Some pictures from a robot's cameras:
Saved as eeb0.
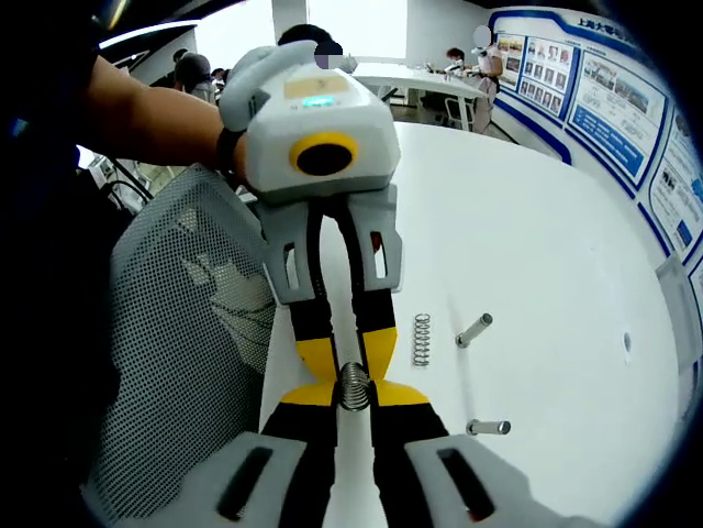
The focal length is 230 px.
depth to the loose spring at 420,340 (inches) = 9
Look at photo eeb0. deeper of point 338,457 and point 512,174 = point 512,174
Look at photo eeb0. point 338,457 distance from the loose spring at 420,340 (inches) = 6
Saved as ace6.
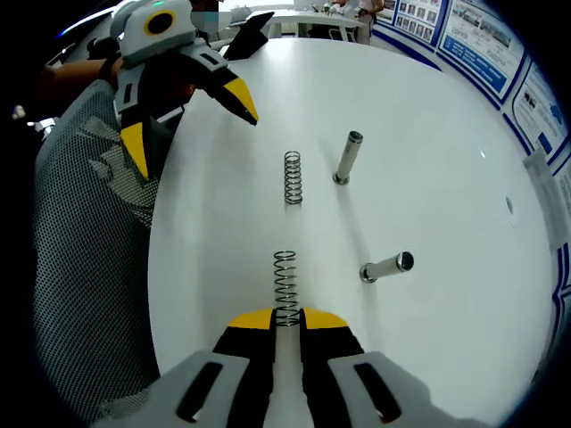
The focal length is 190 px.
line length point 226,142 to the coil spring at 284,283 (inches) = 7
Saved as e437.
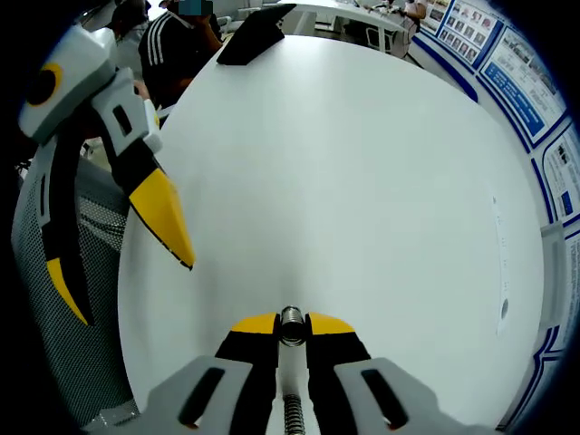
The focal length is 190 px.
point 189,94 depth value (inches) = 9
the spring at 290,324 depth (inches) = 4
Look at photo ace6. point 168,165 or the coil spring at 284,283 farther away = point 168,165
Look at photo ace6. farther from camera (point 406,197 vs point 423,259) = point 406,197
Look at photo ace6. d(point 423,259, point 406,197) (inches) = 3
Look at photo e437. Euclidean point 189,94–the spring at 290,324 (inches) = 14
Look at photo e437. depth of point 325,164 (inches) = 8
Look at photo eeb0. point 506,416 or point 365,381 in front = point 365,381
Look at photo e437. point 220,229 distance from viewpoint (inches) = 7
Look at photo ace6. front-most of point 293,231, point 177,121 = point 293,231
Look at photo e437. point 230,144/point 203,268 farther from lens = point 230,144
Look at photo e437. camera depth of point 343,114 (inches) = 9
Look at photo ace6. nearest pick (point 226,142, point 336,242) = point 336,242
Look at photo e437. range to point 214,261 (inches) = 6
